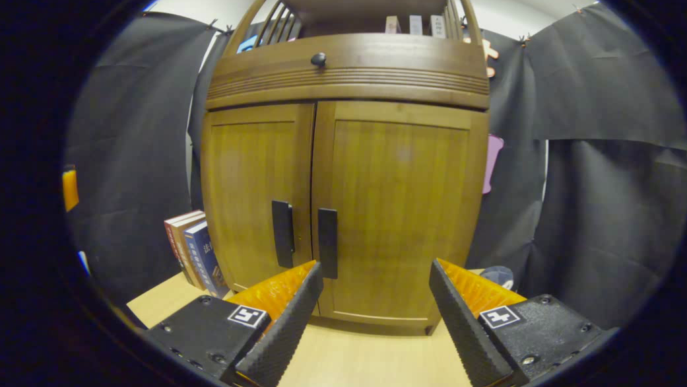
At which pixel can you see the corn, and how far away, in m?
I can't find the corn in this picture.

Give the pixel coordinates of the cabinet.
[348, 150]

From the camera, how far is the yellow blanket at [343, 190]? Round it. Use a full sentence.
I can't find the yellow blanket in this picture.

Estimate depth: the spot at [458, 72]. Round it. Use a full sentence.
Along the camera's viewing axis, the spot at [458, 72] is 0.25 m out.

